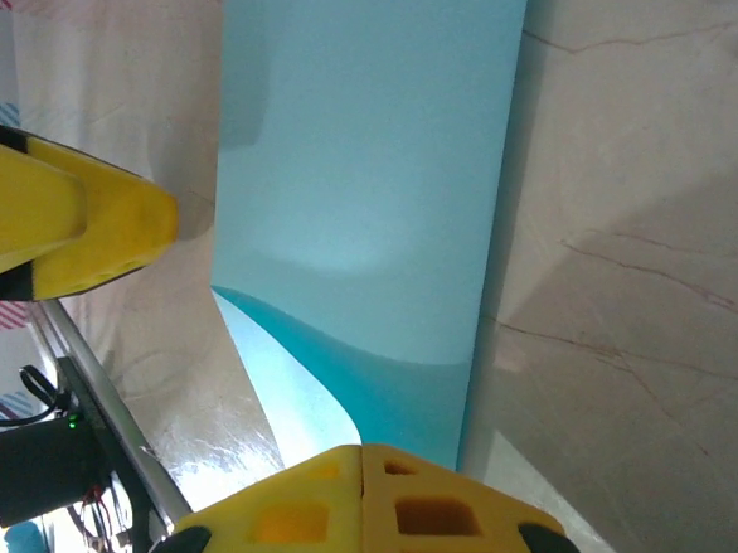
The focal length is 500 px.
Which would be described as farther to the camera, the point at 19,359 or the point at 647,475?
the point at 19,359

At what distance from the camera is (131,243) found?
166mm

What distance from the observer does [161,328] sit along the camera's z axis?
238mm

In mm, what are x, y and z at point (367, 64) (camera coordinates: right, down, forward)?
(0, -49, 116)

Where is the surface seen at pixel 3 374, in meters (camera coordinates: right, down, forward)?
(-0.451, 0.121, 0.589)

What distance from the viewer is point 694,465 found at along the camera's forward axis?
2.97 inches

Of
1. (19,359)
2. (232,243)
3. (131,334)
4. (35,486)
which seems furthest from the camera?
(19,359)

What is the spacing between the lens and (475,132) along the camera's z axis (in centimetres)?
9.7

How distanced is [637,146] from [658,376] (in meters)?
0.04

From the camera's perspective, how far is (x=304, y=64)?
0.436ft

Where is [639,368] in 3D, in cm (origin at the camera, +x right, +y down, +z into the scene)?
(4.4, 1.5, 8.0)

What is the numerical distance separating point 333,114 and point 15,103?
1.746 ft

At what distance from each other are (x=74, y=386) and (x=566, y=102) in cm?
40.4

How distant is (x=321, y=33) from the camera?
0.416ft

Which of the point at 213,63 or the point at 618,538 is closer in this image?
the point at 618,538

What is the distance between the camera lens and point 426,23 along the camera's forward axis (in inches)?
4.04

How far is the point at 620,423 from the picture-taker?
0.273ft

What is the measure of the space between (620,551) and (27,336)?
691 millimetres

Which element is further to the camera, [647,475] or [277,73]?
[277,73]

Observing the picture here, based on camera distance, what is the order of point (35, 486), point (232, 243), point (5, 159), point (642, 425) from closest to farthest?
point (642, 425) < point (5, 159) < point (232, 243) < point (35, 486)

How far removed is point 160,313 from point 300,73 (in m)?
0.15

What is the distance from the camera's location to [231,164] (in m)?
0.17

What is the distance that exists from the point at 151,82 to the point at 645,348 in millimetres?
219
